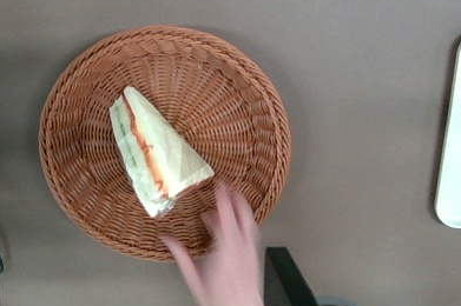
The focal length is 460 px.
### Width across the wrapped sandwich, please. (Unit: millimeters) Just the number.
69

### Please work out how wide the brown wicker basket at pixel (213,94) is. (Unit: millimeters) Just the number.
290

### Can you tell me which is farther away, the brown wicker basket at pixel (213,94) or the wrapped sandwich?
brown wicker basket

